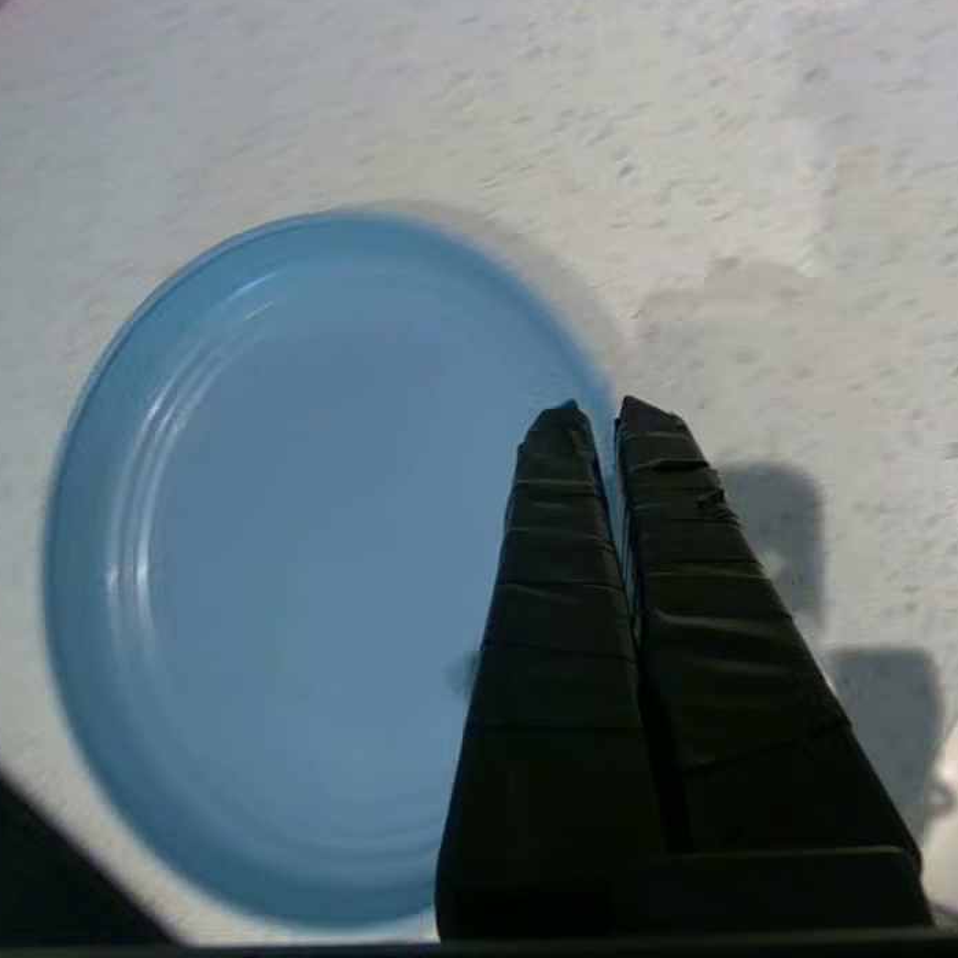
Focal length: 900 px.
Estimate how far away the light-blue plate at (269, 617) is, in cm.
24.4
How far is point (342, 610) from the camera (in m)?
0.25
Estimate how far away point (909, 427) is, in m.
0.22
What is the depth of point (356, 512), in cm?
24.8
